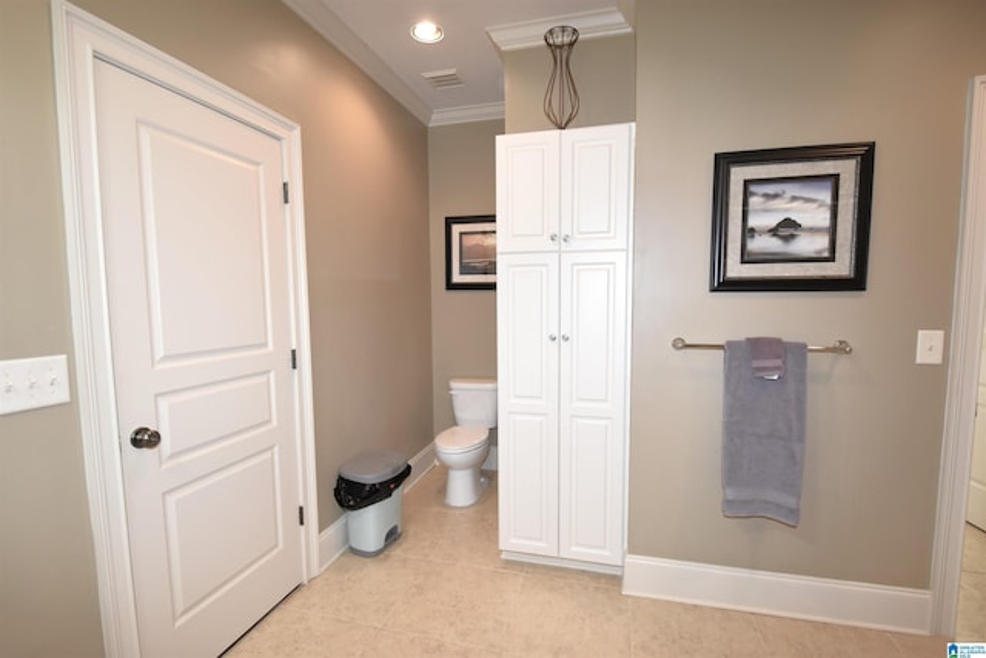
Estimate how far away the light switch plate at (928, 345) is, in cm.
165.8
